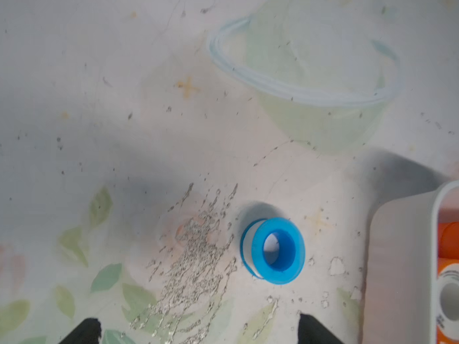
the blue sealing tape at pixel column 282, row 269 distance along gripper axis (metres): 0.084
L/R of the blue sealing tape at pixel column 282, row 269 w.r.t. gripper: right
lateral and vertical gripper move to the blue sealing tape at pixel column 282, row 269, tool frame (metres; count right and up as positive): [0.075, -0.056]
